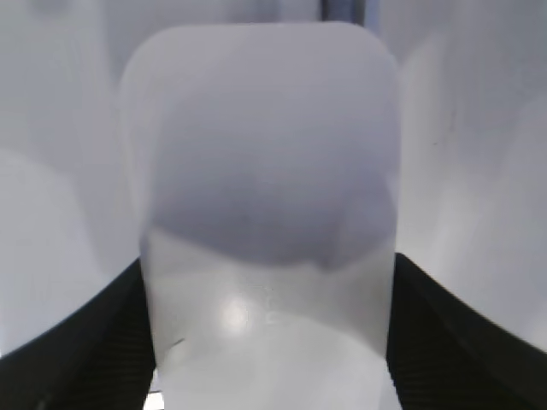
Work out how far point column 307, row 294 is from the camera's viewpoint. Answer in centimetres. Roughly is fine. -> About 10 centimetres from the camera.
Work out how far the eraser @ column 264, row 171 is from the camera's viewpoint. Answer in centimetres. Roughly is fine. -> About 9 centimetres from the camera.
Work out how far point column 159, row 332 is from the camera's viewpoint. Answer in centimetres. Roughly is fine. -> About 11 centimetres from the camera.
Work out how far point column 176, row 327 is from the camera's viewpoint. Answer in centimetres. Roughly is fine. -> About 10 centimetres from the camera.
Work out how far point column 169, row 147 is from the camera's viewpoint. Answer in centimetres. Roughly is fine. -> About 9 centimetres from the camera.
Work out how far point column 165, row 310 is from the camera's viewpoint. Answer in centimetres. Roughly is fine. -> About 10 centimetres from the camera.
